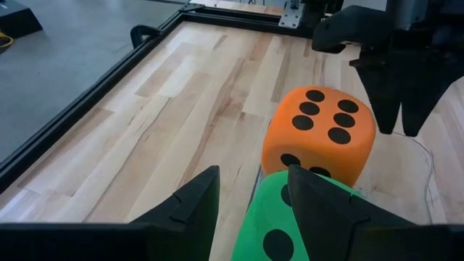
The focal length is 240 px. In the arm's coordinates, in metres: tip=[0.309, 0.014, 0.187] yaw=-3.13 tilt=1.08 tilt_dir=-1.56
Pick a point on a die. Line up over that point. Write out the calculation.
Die: at (320, 138)
Going straight down, the gripper lands at: (250, 212)
Offset right in the image ≈ 0.055 m
Offset up in the image ≈ 0.055 m
Image right, in the arm's axes = (cos(yaw), sin(yaw)) = (cos(-3.13), sin(-3.13)) = (-1.000, -0.012)
Image up, in the arm's axes = (-sin(yaw), cos(yaw)) = (0.012, -1.000)
Move = offset right × image right + offset up × image up = 0.055 × (-1.000, -0.012) + 0.055 × (0.012, -1.000) = (-0.054, -0.056) m
New position = tip + move = (0.309, 0.014) + (-0.054, -0.056) = (0.255, -0.042) m
Distance to move = √((-0.054)² + (-0.056)²) = 0.078 m
Lined up before the move (within 0.02 m)? 0.078 ≥ 0.02, so no
